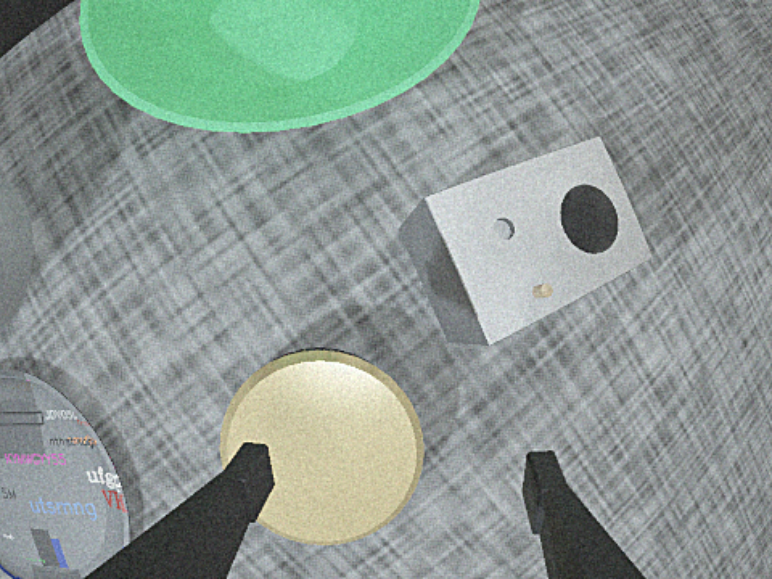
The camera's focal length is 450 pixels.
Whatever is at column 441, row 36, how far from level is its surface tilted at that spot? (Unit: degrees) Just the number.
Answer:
51
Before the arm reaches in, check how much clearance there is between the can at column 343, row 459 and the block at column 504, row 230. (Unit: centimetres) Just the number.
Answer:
3
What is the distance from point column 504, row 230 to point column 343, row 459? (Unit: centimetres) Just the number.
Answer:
11
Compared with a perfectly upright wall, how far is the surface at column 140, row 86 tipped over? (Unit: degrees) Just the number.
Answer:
39
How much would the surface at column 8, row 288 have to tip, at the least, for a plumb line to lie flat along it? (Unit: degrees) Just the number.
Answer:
6
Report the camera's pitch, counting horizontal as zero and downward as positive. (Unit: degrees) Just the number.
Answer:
80
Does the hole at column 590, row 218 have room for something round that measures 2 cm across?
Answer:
Yes.
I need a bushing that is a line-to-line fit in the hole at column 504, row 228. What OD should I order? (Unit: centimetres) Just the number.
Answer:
1
